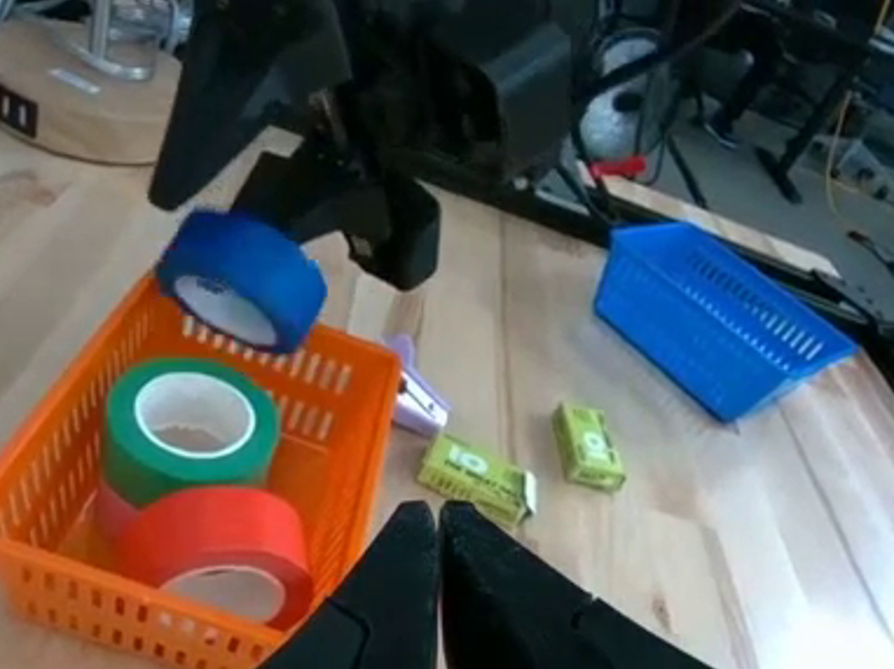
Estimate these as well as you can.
the red roll at pixel <214, 539> or the blue basket at pixel <736, 338> farther away - the blue basket
width (the blue basket at pixel <736, 338>) - 5.6 inches
direct distance the red roll at pixel <214, 539>–the blue basket at pixel <736, 338> - 14.5 inches
the green tape roll at pixel <188, 415> depth value - 10.8 inches
